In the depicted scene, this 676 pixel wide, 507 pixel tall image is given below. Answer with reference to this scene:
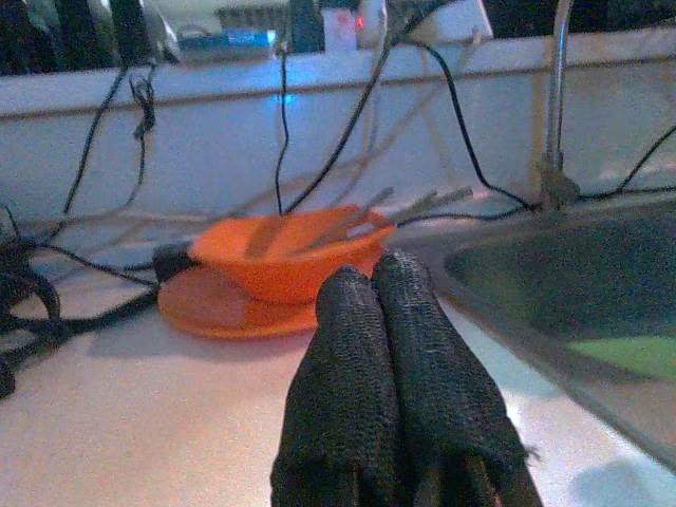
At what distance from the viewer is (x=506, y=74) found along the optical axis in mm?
581

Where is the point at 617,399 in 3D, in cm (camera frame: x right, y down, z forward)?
(14.0, 7.4, 21.7)

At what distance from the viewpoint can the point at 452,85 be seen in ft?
1.602

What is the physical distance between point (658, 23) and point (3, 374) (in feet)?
2.787

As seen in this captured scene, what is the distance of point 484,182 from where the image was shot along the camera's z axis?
1.770ft

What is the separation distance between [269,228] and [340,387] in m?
0.413

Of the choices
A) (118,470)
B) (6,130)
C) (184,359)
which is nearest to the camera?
(118,470)

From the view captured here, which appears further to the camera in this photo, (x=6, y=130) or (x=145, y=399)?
(x=6, y=130)

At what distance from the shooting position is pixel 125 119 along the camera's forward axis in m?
0.488

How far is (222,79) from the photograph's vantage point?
1.627 ft

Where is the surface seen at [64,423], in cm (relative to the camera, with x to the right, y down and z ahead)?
(-16.4, 10.0, 25.2)

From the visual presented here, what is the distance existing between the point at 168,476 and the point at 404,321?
0.605ft

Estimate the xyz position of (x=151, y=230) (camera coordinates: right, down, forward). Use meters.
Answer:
(-0.233, -0.028, 0.523)

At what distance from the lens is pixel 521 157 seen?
624 millimetres

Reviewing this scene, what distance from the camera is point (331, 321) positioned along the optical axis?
74 millimetres

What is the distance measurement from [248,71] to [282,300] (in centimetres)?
29.0

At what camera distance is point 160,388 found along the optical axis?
0.279 metres

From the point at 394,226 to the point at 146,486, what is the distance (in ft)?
0.844

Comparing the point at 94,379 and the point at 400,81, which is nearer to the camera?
the point at 94,379

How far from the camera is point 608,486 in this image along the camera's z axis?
173mm

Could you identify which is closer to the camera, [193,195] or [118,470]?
[118,470]

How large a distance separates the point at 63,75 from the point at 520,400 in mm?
540

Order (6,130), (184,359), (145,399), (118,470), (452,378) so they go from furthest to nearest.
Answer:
1. (6,130)
2. (184,359)
3. (145,399)
4. (118,470)
5. (452,378)
